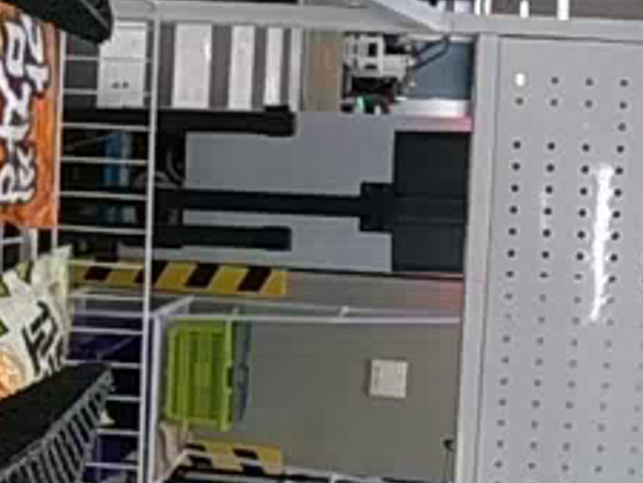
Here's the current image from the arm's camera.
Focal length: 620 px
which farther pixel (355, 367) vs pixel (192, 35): pixel (355, 367)
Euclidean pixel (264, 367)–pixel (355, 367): 0.3 metres
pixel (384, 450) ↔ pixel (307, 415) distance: 0.3 metres
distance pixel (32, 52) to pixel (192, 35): 1.5 metres
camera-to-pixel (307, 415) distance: 2.2 metres
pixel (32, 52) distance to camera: 0.4 metres
